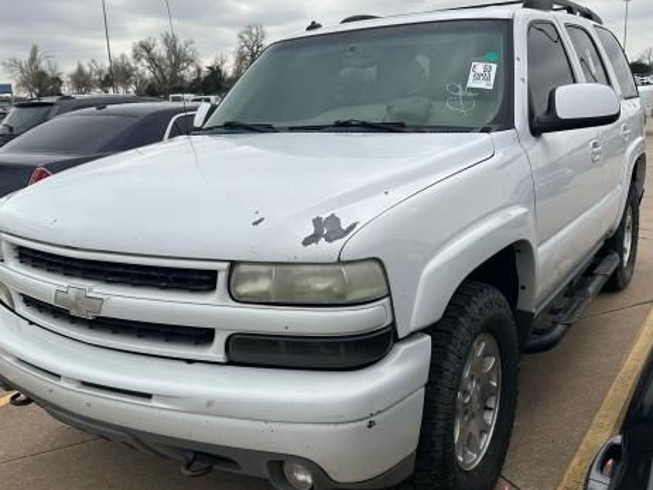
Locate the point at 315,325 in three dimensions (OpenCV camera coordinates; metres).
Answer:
(-0.03, 0.22, 1.93)

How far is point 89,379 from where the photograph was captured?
2184 millimetres

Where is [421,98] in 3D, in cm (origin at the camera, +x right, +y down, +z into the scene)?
(43, -67, 315)

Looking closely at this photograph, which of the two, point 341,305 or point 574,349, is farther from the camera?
point 574,349

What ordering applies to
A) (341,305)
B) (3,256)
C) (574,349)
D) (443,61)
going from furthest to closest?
1. (574,349)
2. (443,61)
3. (3,256)
4. (341,305)

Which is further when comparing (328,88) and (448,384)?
(328,88)

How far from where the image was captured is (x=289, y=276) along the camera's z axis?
1956mm

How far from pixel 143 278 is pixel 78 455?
1525 millimetres

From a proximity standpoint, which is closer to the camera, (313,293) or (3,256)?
(313,293)

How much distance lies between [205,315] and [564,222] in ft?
6.90

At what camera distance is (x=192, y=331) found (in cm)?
211

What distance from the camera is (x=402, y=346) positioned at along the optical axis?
2.07 meters

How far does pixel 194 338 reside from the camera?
2.12m

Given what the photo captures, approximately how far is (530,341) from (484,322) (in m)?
0.90

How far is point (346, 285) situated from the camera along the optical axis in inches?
76.5

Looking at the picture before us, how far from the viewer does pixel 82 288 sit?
2.26m

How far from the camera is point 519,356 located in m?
2.93

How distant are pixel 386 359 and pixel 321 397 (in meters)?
0.25

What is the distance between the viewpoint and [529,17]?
3491mm

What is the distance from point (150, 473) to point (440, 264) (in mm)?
1738

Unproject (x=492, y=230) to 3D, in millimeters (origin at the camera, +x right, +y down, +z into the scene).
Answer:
(596, -51, 2493)

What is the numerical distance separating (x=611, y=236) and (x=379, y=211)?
132 inches

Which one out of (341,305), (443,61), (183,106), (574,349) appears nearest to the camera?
(341,305)
